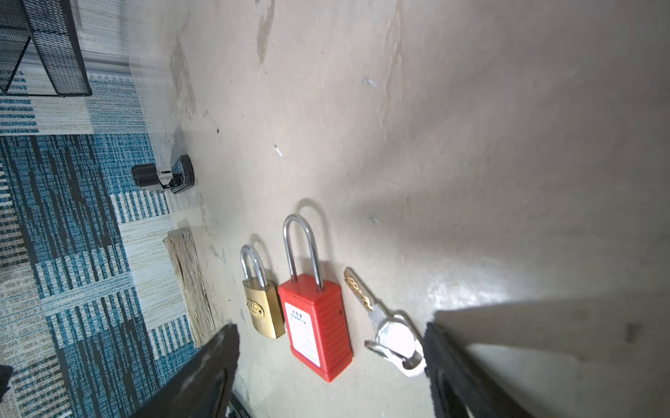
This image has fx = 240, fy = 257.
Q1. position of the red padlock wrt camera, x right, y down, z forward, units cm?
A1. [-1.1, 4.6, 12.7]

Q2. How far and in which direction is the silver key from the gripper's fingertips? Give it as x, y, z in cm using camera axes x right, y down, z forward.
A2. [3.2, 1.1, 1.8]

